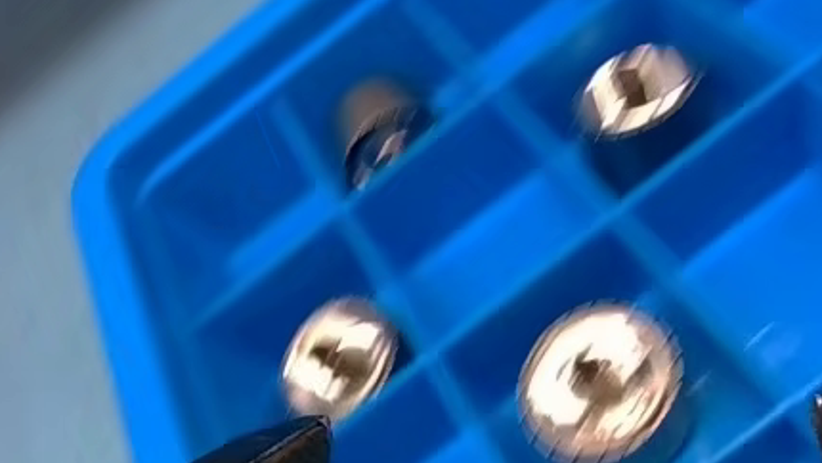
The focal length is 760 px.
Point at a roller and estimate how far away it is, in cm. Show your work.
Pixel: (601, 383)
Edges: (538, 444), (658, 324)
Span in pixels = √((658 - 538)² + (444 - 324)²) = 170 px
True span ≈ 3.7 cm
Distance from the camera = focal length × true span / span in pixels = 760 × 3.7 / 170 = 16.5 cm
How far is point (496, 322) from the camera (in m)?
0.177
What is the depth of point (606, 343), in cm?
16.5
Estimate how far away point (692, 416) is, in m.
0.172
